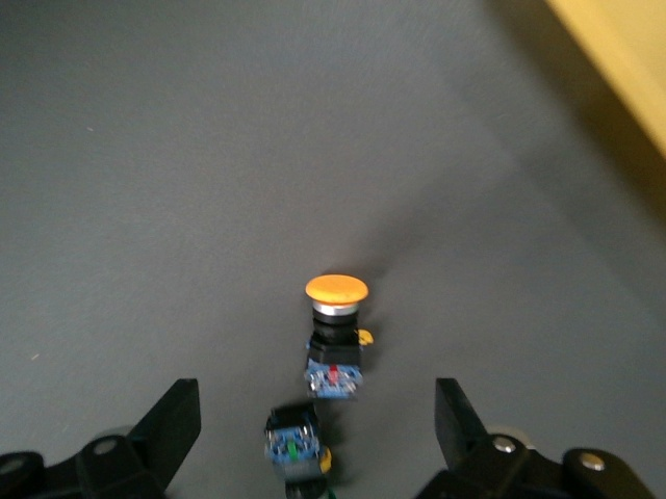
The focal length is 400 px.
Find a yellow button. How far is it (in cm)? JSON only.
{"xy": [331, 290], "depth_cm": 24.8}
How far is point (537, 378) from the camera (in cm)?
28.8
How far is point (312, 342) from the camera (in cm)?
26.0
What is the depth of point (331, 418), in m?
0.294
